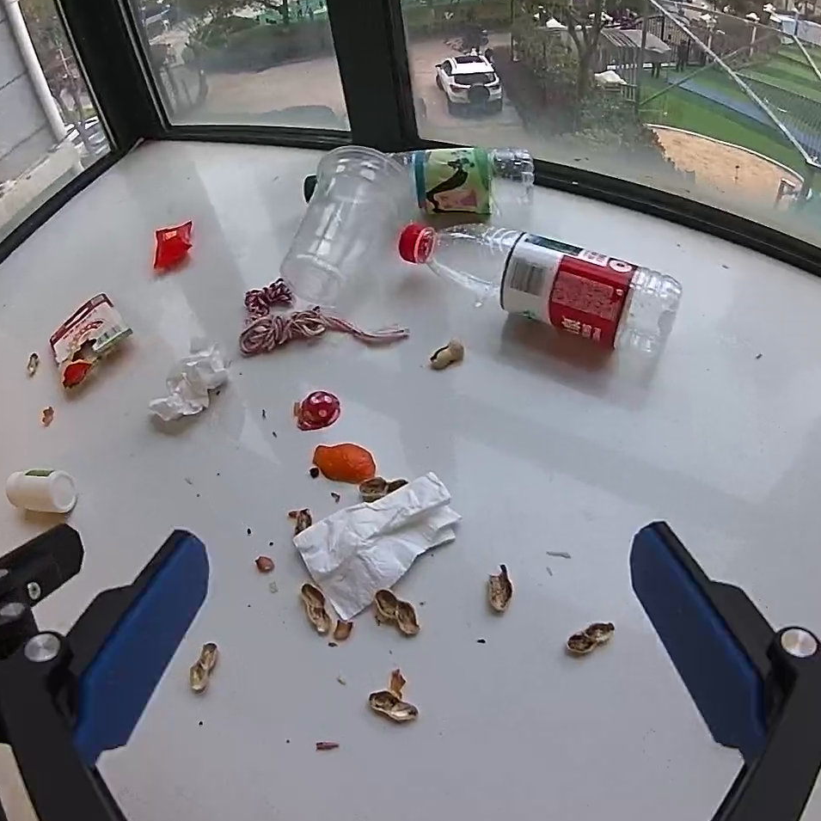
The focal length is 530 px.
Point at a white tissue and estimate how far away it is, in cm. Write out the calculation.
Position in the image: (358, 550)
Edges: (315, 582), (449, 492)
Span in the image = √((449 − 315)² + (582 − 492)²) = 161 px
Actual span ≈ 9.6 cm
Depth = focal length × actual span / span in the image = 530 × 9.6 / 161 = 31.6 cm
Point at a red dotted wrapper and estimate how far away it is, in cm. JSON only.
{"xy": [171, 240], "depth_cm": 50.5}
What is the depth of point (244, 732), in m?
0.241
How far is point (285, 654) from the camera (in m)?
0.270
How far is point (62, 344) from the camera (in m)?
0.443
